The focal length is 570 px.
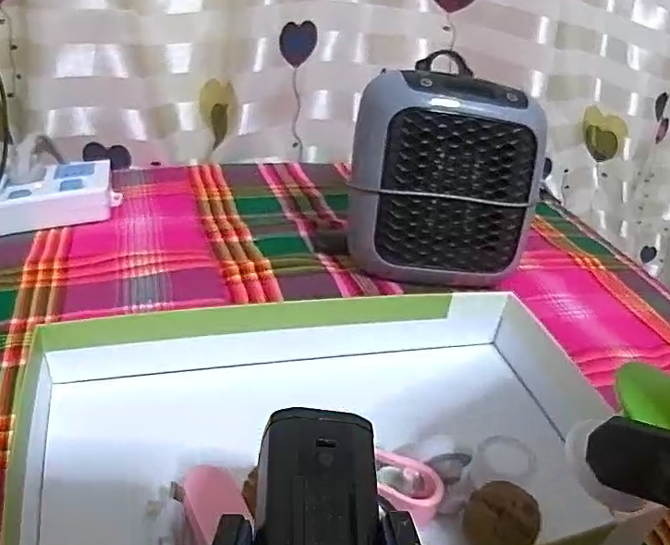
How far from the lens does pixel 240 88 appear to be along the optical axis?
0.51 metres

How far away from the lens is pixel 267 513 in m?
0.10

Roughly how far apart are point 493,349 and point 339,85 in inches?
12.88

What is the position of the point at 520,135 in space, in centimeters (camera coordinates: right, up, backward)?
(10.9, 8.4, -32.1)

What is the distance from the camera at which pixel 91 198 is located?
0.39 m

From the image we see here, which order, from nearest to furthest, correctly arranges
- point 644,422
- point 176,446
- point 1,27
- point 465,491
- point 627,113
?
1. point 644,422
2. point 465,491
3. point 176,446
4. point 1,27
5. point 627,113

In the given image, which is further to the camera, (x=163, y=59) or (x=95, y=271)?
(x=163, y=59)

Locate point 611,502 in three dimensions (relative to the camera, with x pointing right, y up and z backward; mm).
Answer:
(74, -57, -129)

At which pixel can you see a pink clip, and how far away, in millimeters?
(407, 483), 200 millimeters

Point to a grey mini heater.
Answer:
(448, 191)

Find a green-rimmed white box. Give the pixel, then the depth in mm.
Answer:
(277,330), 265 mm

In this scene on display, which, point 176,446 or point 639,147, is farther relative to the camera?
point 639,147

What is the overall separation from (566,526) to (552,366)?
0.08 metres

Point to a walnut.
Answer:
(501, 515)

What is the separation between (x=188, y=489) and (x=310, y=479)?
0.274 feet

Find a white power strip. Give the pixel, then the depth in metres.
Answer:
(46, 196), 0.382 metres

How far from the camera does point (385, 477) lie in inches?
7.96

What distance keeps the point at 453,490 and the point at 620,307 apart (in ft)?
0.85

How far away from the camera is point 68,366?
0.24m

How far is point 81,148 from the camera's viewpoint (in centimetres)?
48.2

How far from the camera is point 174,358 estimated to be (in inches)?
10.00

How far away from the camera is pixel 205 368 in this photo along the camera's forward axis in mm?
262
